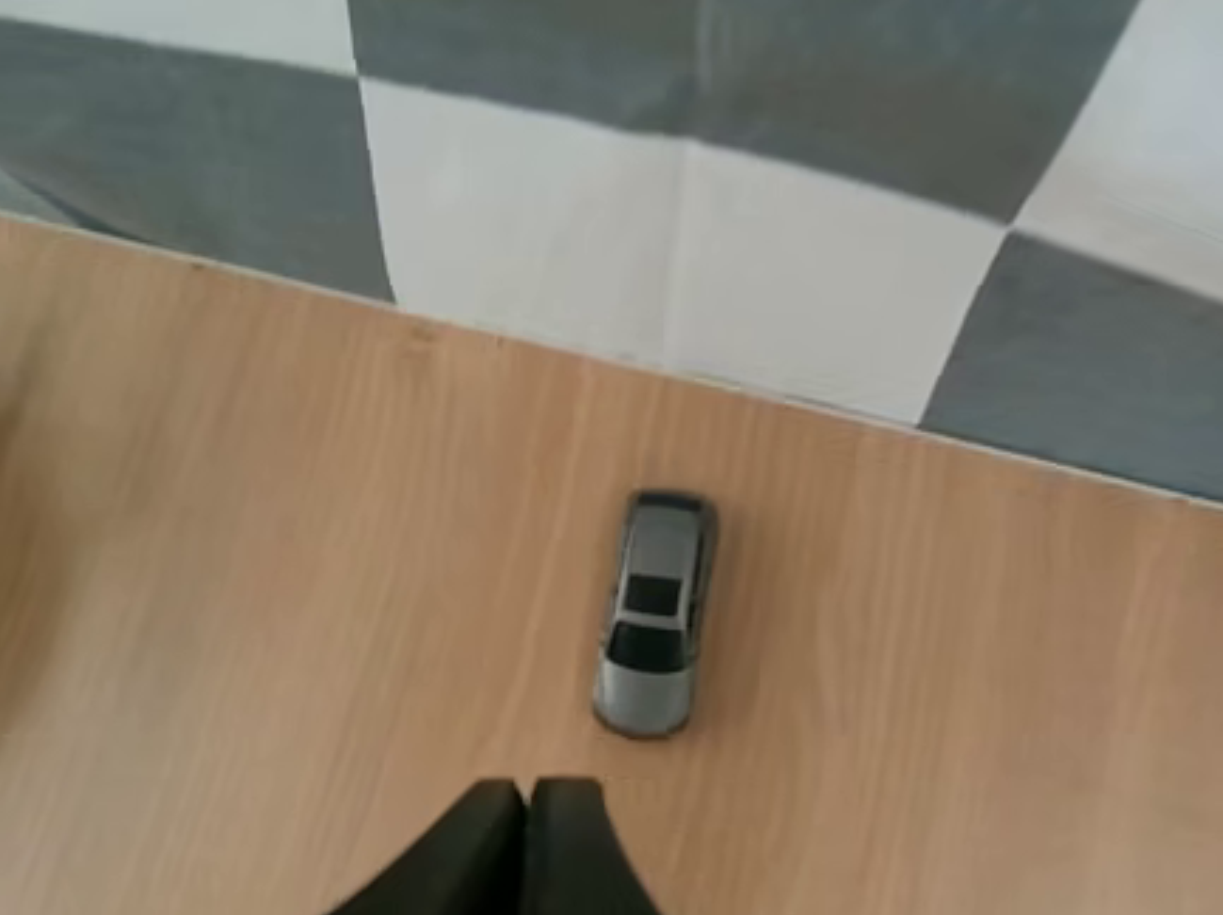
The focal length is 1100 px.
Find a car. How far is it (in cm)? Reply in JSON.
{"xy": [670, 526], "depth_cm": 28.7}
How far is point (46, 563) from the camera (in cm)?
30.4
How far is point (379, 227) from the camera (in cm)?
29.6
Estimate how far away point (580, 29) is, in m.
0.224
